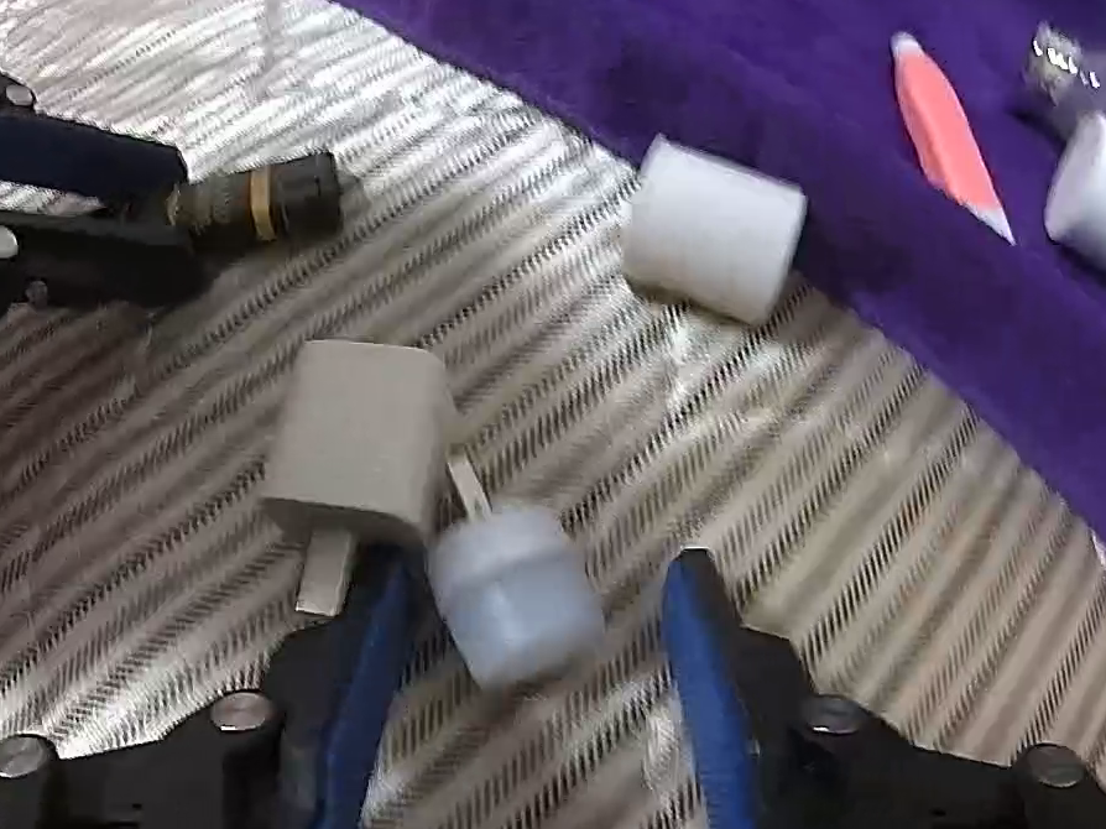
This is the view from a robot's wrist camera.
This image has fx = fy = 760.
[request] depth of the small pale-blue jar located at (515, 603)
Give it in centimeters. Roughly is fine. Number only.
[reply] 11
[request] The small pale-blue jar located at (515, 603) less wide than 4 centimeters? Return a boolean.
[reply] True
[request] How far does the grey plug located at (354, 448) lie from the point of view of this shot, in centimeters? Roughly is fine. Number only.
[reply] 11
